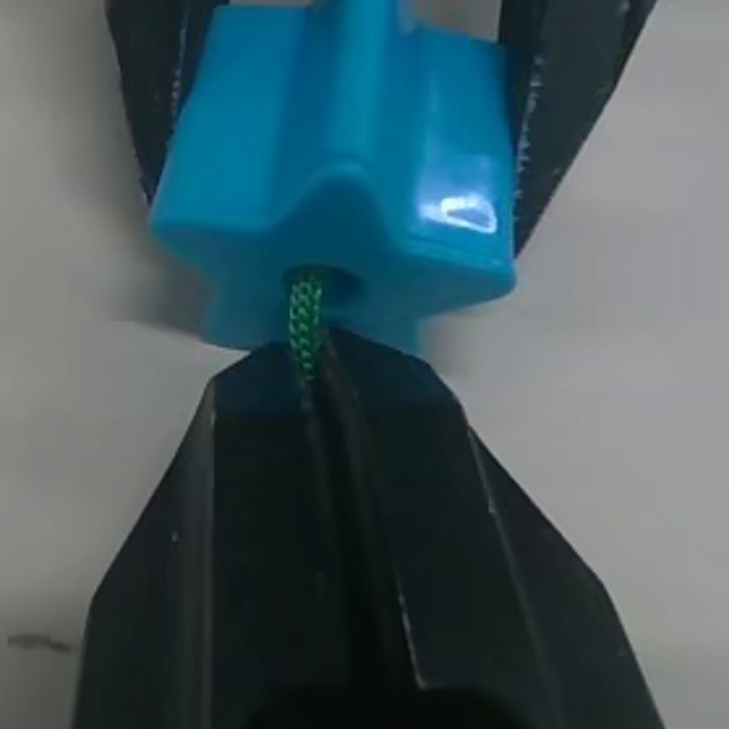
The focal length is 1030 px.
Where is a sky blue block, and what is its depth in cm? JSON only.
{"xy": [343, 176], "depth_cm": 8.6}
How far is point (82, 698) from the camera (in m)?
0.065
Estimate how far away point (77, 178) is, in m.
0.117
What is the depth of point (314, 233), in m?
0.091
